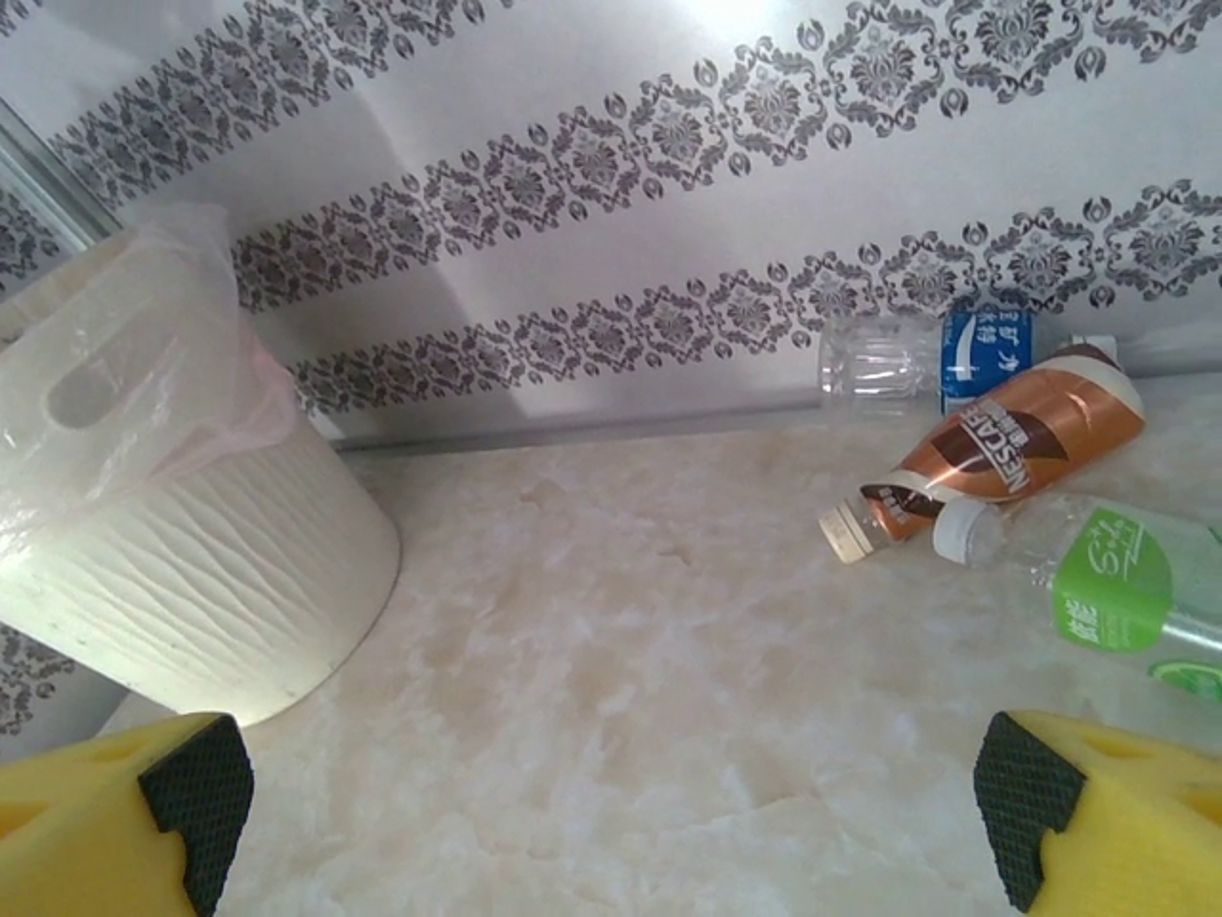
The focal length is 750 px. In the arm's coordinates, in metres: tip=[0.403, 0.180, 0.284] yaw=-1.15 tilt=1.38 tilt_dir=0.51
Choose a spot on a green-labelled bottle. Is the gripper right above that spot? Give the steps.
Green-labelled bottle: pixel (1116, 574)
Going straight down, the gripper lands: below the image
Gap right in the image ~ 0.124 m
Gap up in the image ~ 0.154 m
Image right, in the arm's axes = (cos(yaw), sin(yaw)) = (cos(-1.15), sin(-1.15)) = (0.408, -0.913)
Image up, in the arm's axes = (-sin(yaw), cos(yaw)) = (0.913, 0.408)
Move = gap right * image right + gap up * image up = 0.124 * (0.408, -0.913) + 0.154 * (0.913, 0.408) = (0.191, -0.050) m
Goal = tip + move = (0.403, 0.180) + (0.191, -0.050) = (0.594, 0.130) m
Length of the move = sqrt(0.191**2 + (-0.050)**2) = 0.197 m
Lined up (within 0.02 m)? 0.197 >= 0.02, so no
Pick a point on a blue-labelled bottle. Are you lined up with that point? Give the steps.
Blue-labelled bottle: pixel (955, 362)
Going straight down, the gripper lands: below the image
Gap right in the image ~ 0.121 m
Gap up in the image ~ 0.319 m
Image right, in the arm's axes = (cos(yaw), sin(yaw)) = (cos(-1.15), sin(-1.15)) = (0.408, -0.913)
Image up, in the arm's axes = (-sin(yaw), cos(yaw)) = (0.913, 0.408)
Move = gap right * image right + gap up * image up = 0.121 * (0.408, -0.913) + 0.319 * (0.913, 0.408) = (0.341, 0.020) m
Goal = tip + move = (0.403, 0.180) + (0.341, 0.020) = (0.744, 0.200) m
Length of the move = sqrt(0.341**2 + 0.020**2) = 0.342 m
Lined up (within 0.02 m)? 0.342 >= 0.02, so no
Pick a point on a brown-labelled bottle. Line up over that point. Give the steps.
Brown-labelled bottle: pixel (1003, 449)
Going straight down, the gripper lands: below the image
Gap right in the image ~ 0.117 m
Gap up in the image ~ 0.246 m
Image right, in the arm's axes = (cos(yaw), sin(yaw)) = (cos(-1.15), sin(-1.15)) = (0.408, -0.913)
Image up, in the arm's axes = (-sin(yaw), cos(yaw)) = (0.913, 0.408)
Move = gap right * image right + gap up * image up = 0.117 * (0.408, -0.913) + 0.246 * (0.913, 0.408) = (0.272, -0.006) m
Goal = tip + move = (0.403, 0.180) + (0.272, -0.006) = (0.675, 0.174) m
Length of the move = sqrt(0.272**2 + (-0.006)**2) = 0.272 m
Lined up before the move (within 0.02 m)? 0.272 >= 0.02, so no
